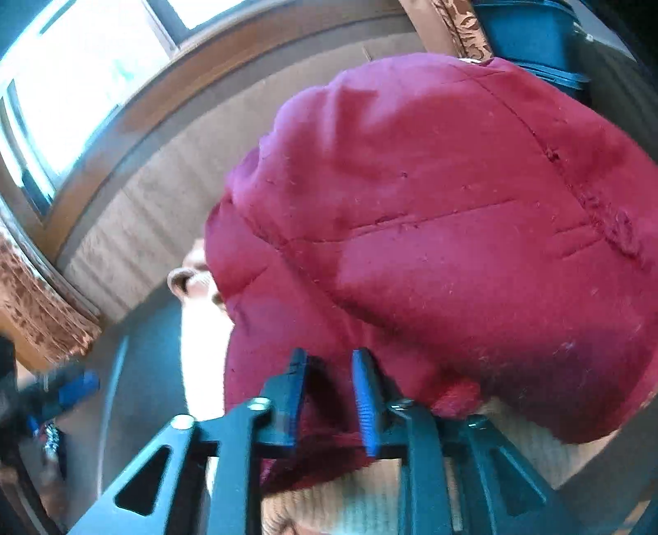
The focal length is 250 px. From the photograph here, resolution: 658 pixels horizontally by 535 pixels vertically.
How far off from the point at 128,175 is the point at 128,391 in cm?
55.6

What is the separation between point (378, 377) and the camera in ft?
0.296

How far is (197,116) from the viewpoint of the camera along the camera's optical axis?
0.463m

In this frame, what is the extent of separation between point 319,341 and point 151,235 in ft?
2.322

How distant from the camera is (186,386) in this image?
0.212 m

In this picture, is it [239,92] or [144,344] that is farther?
[239,92]

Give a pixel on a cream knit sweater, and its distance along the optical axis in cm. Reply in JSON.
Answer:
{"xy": [350, 502], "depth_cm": 9.6}

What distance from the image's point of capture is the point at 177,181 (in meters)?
0.542

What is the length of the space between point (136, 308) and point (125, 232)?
0.269m

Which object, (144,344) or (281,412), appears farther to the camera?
(144,344)

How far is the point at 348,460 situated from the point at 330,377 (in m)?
0.046

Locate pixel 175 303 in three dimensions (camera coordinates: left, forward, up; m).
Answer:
(0.247, 0.358, -0.026)

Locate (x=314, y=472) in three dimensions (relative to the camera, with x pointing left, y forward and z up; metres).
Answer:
(0.007, 0.105, -0.095)

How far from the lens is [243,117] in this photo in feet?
1.648

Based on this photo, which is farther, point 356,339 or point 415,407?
point 356,339

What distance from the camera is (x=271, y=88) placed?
1.553 feet

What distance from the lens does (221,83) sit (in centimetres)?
42.9

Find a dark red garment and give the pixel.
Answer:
[452, 247]

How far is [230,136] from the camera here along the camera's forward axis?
52.3cm
